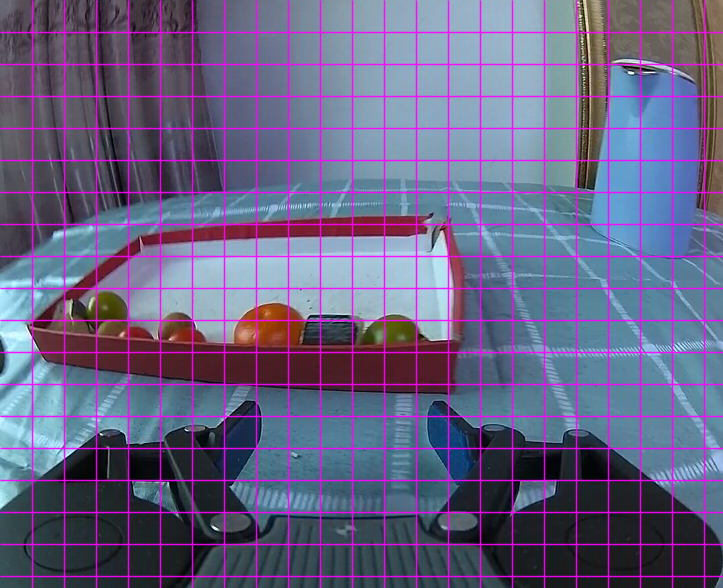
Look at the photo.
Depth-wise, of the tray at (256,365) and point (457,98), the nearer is the tray at (256,365).
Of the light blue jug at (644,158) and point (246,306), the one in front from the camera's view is point (246,306).
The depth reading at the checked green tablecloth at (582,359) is 214 mm.
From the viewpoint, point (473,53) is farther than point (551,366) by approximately 680 mm.
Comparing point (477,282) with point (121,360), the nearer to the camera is point (121,360).
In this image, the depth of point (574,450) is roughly 75 mm.
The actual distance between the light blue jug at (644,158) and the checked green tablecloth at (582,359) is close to 300 mm.
